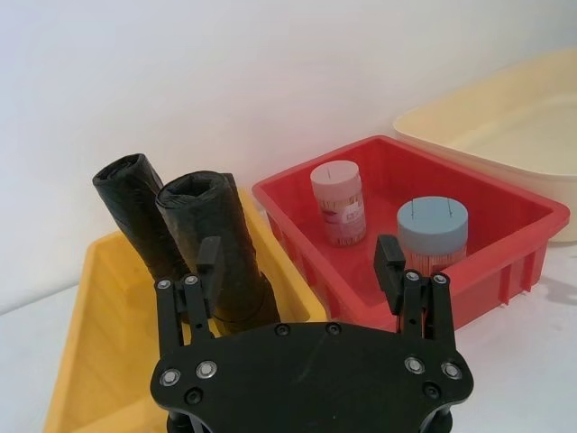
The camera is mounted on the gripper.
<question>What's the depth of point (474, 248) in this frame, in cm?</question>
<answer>That's 33.2cm.</answer>
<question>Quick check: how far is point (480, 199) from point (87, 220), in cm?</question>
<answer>The distance is about 43.8cm.</answer>
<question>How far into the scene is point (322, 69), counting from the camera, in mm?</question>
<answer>Close to 456mm.</answer>
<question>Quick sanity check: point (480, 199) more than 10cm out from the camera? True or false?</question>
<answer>True.</answer>
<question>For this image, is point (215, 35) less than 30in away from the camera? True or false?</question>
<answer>True.</answer>
